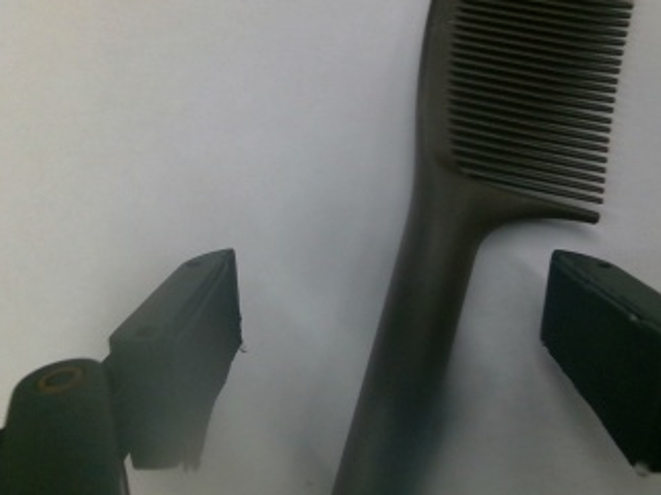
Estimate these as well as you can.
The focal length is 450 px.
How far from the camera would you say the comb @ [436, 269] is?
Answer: 111 mm
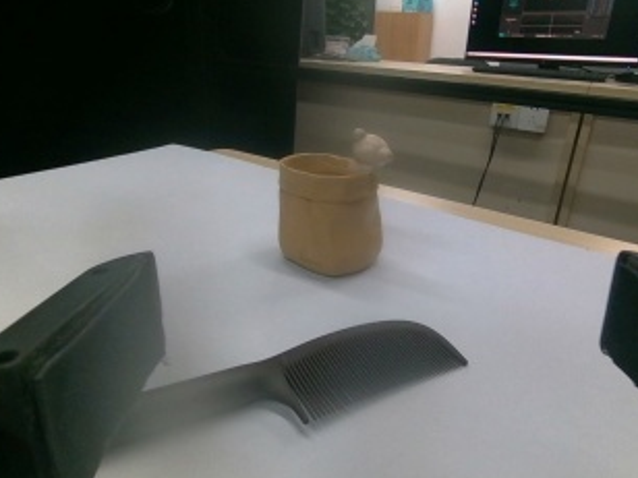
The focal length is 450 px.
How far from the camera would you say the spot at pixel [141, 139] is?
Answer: 1421 mm
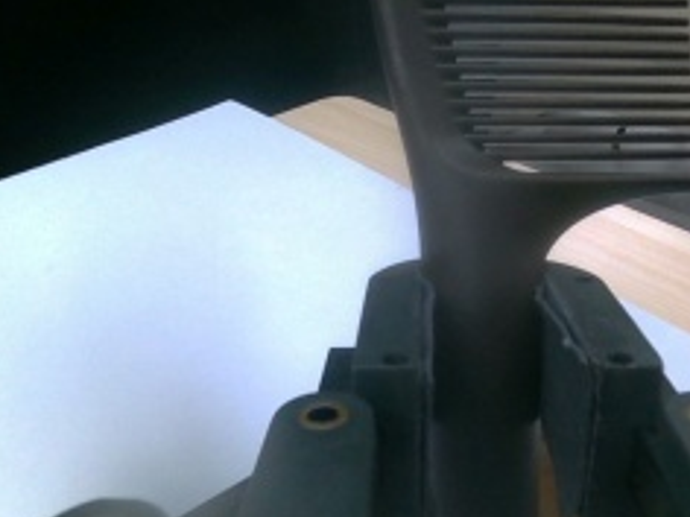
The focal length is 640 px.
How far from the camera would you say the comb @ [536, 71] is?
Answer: 78 mm
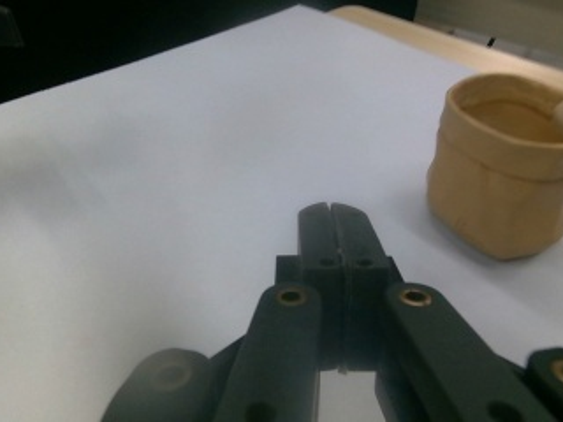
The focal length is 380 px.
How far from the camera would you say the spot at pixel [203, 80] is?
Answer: 418 mm
